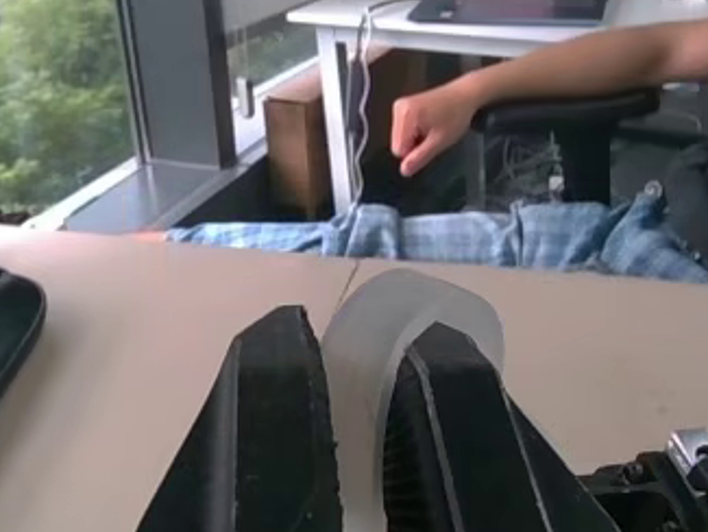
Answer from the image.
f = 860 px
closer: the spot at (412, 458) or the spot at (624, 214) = spot at (412, 458)
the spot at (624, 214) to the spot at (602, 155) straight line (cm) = 10.5
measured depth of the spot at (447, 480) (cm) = 6.8
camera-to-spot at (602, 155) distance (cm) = 98.9
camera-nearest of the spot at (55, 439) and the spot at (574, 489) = spot at (574, 489)
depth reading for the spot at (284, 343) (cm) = 8.7
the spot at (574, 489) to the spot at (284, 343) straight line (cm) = 3.1
